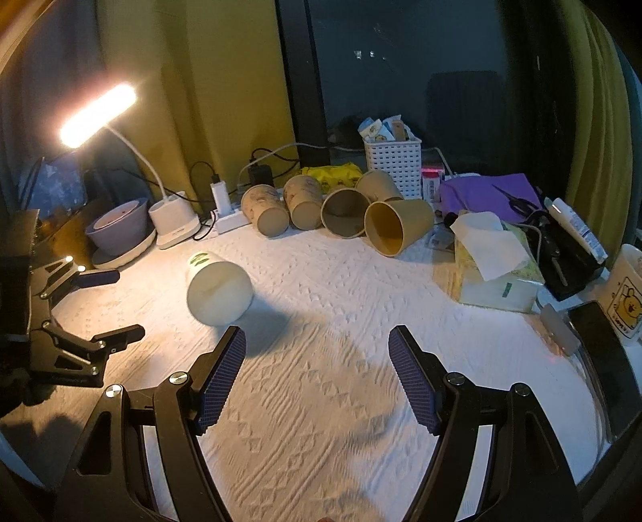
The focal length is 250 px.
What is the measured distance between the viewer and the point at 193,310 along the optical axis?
0.719 ft

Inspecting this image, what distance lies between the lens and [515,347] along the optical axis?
0.525ft

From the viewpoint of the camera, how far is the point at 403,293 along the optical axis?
24.8 cm

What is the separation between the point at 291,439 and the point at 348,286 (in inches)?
6.74

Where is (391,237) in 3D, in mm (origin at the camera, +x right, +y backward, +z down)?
(100, -326, -35)

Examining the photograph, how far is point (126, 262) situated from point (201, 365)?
0.450 metres

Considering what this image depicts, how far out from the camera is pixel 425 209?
11.60 inches

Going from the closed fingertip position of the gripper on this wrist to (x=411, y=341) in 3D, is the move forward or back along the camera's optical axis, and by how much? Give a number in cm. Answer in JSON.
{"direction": "back", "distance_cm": 3.3}

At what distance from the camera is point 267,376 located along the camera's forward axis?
0.193m

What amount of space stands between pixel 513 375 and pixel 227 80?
566 mm

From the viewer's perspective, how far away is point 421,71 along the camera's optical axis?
43.3 centimetres

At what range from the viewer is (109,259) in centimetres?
37.6

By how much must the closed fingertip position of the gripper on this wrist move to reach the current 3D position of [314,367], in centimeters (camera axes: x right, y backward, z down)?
(-0.4, -6.6, 5.1)

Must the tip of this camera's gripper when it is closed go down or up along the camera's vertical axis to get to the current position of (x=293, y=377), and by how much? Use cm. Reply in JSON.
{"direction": "down", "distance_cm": 5.8}

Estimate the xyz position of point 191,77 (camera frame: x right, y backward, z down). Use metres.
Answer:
(-0.234, -0.316, -0.344)

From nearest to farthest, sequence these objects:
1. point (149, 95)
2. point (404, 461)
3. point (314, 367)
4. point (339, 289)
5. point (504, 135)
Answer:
point (404, 461), point (314, 367), point (339, 289), point (149, 95), point (504, 135)

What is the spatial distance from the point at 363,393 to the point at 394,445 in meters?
0.050

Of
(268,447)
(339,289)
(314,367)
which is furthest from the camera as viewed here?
(339,289)

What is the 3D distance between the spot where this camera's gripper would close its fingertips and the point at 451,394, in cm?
7.7

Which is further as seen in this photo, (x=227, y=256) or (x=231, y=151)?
(x=231, y=151)

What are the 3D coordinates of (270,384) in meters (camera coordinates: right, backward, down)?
(-0.040, -0.186, 0.101)

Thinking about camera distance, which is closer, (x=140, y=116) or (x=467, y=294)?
(x=467, y=294)

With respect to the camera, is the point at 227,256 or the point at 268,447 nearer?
the point at 268,447

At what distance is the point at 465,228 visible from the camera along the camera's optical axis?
23.1cm

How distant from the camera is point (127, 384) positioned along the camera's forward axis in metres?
0.180

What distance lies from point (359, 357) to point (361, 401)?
0.134 feet

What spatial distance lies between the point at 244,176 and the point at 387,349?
0.404 meters
